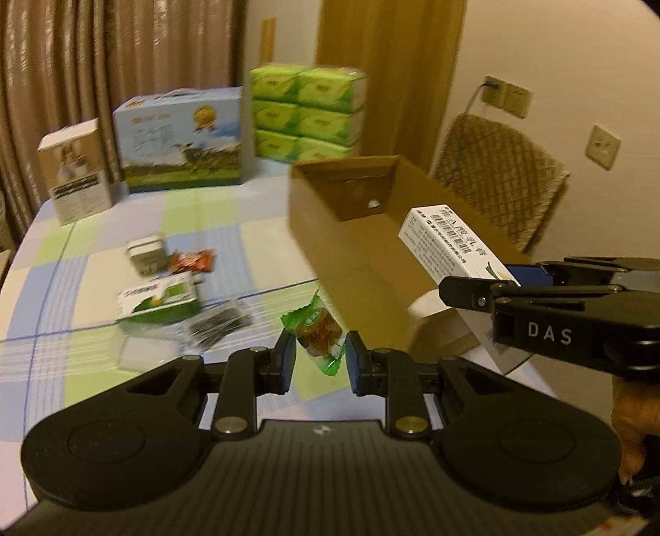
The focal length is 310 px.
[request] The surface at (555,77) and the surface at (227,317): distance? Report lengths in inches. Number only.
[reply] 36.8
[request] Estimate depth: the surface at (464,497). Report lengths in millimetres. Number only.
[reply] 37
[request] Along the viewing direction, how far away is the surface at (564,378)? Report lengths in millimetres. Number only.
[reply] 666
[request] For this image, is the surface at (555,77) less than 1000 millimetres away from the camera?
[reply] yep
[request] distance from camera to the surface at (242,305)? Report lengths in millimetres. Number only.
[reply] 407
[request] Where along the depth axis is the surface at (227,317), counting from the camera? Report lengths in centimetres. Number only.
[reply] 36.3
